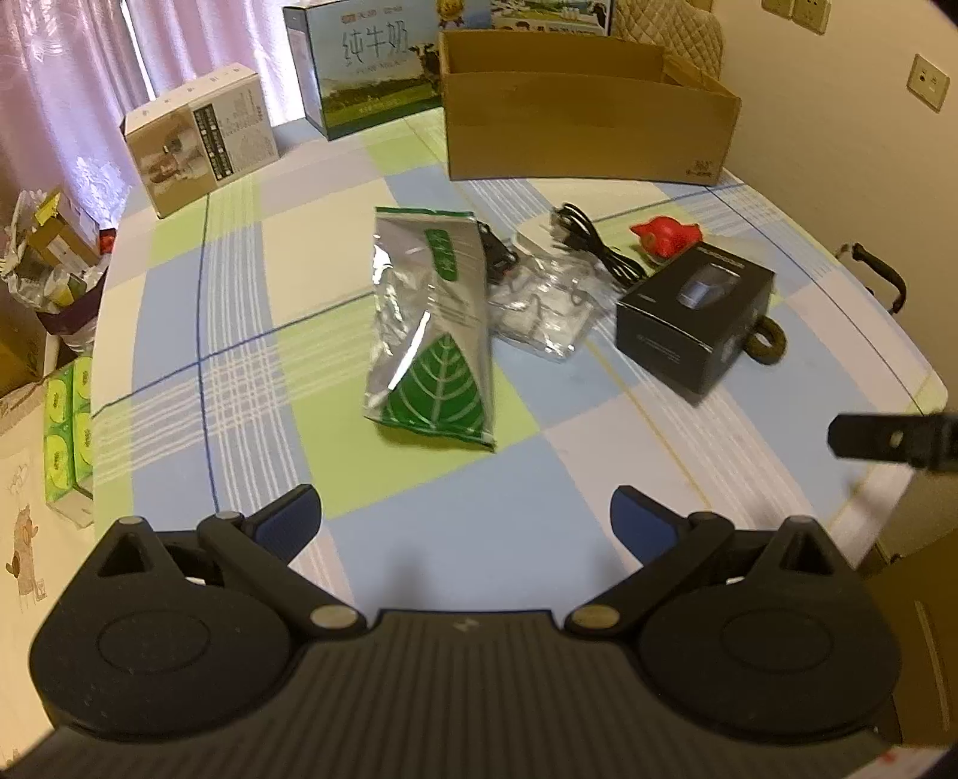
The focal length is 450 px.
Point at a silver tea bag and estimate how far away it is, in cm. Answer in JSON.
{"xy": [430, 361], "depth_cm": 27.0}
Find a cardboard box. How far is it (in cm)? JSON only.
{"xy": [540, 106], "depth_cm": 37.6}
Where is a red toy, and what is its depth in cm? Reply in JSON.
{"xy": [663, 236], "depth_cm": 34.4}
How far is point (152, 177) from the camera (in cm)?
39.7
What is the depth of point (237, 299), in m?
0.36
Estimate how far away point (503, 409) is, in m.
0.29
